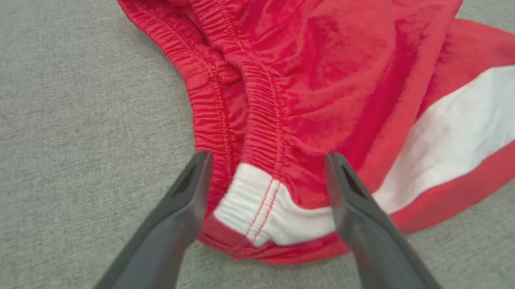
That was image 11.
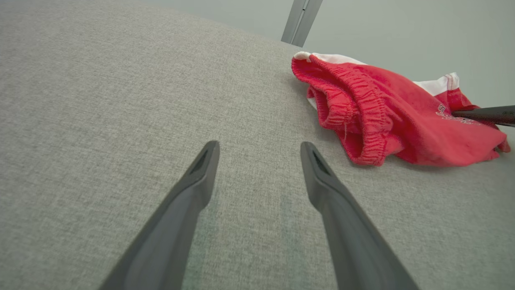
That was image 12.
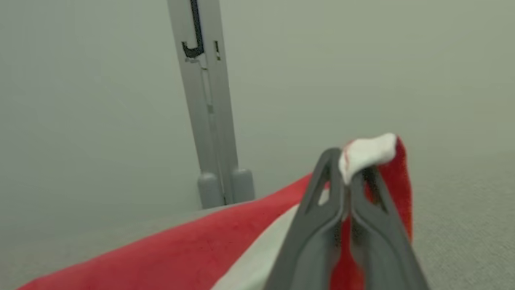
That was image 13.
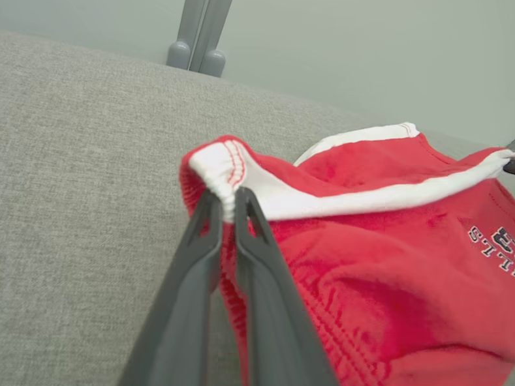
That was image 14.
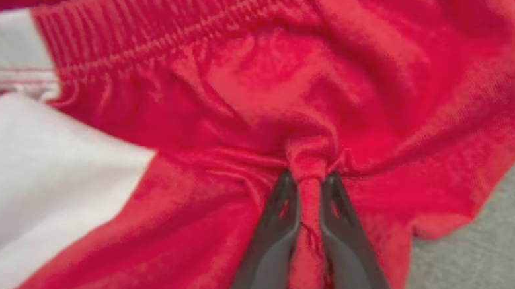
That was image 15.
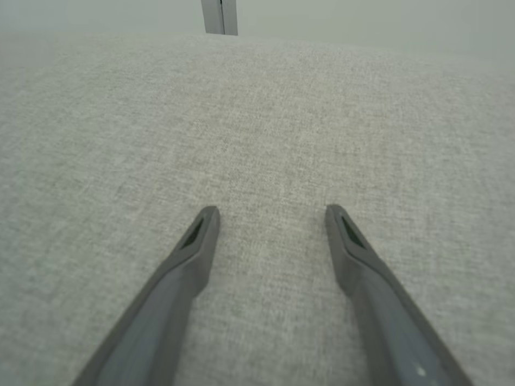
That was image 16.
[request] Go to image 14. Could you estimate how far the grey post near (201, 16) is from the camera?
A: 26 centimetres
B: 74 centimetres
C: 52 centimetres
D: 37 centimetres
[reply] C: 52 centimetres
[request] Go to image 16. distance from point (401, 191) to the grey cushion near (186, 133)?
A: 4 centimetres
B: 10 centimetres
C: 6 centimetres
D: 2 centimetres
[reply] B: 10 centimetres
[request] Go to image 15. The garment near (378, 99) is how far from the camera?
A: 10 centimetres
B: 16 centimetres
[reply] A: 10 centimetres
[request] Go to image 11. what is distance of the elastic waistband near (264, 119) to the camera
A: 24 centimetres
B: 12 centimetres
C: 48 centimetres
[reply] B: 12 centimetres
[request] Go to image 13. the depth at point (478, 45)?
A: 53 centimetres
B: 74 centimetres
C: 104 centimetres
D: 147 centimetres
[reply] B: 74 centimetres
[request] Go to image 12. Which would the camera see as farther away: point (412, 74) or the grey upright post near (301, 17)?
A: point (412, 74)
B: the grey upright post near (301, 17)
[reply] A: point (412, 74)
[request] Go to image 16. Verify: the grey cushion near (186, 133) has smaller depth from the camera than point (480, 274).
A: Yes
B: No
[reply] B: No
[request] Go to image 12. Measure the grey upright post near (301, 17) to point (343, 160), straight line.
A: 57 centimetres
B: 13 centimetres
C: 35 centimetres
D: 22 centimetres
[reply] A: 57 centimetres
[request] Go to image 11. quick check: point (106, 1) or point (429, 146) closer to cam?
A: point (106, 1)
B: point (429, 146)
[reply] B: point (429, 146)
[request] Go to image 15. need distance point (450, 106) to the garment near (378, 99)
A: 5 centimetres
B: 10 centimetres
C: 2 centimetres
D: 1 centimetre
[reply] C: 2 centimetres
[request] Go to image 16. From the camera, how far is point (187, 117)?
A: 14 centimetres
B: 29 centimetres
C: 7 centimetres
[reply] A: 14 centimetres
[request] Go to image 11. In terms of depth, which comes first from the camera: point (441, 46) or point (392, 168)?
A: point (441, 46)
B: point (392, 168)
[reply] B: point (392, 168)
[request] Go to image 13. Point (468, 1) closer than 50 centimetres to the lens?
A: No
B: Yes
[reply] A: No
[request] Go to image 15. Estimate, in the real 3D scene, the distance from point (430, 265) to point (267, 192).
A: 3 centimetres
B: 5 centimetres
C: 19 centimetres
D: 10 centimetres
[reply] B: 5 centimetres
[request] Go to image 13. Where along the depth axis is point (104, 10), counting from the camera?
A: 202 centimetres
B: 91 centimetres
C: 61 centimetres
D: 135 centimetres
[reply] C: 61 centimetres
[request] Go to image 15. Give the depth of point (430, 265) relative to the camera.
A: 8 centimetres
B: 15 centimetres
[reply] A: 8 centimetres
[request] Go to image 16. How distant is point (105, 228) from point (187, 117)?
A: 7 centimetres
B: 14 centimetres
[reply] A: 7 centimetres
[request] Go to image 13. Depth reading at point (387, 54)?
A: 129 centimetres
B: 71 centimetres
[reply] B: 71 centimetres
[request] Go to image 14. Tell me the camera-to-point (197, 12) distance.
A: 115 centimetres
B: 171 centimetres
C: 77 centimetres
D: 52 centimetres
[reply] D: 52 centimetres
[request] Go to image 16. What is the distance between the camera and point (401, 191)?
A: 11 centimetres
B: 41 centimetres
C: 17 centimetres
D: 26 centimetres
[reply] A: 11 centimetres
